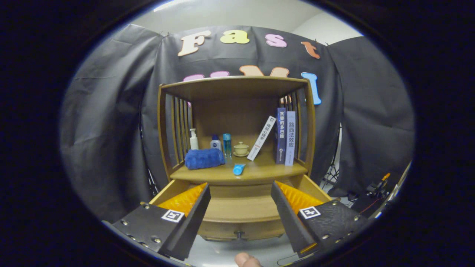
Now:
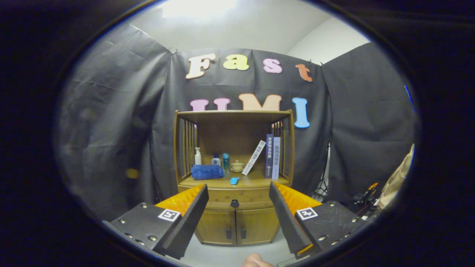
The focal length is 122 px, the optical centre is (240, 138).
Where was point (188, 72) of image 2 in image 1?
[180, 50]
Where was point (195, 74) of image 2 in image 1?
[188, 51]
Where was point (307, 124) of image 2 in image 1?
[319, 100]
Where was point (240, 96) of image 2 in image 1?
[241, 68]
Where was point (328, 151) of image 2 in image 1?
[340, 133]
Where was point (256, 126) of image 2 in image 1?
[262, 101]
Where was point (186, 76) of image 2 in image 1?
[178, 54]
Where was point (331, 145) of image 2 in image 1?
[343, 127]
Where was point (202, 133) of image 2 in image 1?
[197, 112]
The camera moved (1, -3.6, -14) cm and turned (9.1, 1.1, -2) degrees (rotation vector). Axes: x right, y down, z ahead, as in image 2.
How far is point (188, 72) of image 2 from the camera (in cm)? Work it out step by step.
In image 1: (180, 50)
Lens distortion: too large to triangulate
Depth: about 87.6 cm
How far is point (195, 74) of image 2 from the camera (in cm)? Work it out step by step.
In image 1: (188, 51)
Lens distortion: too large to triangulate
Depth: about 88.2 cm
